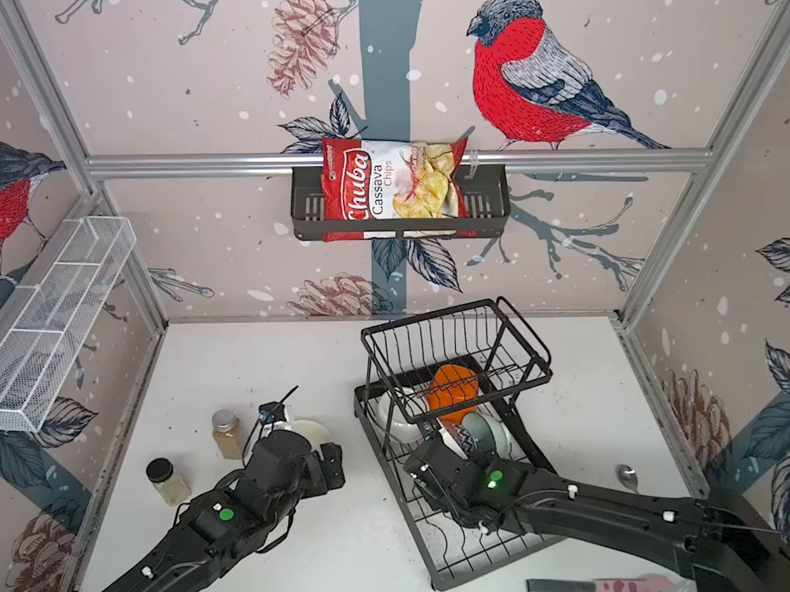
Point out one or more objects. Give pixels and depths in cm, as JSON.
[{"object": "black lidded spice jar", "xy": [159, 469], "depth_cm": 86.5}, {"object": "metal spoon", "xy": [628, 475], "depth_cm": 94.5}, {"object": "pink handled knife", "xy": [626, 586], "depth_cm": 79.9}, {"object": "red cassava chips bag", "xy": [360, 178], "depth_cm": 87.8}]
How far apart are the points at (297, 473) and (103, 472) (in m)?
0.623
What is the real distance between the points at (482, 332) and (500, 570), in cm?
40.9
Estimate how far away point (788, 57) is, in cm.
79.3
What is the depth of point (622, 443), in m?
1.018
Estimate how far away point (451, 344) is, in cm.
89.1
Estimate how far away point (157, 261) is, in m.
1.139
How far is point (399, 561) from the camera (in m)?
0.859
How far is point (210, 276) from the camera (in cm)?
118.8
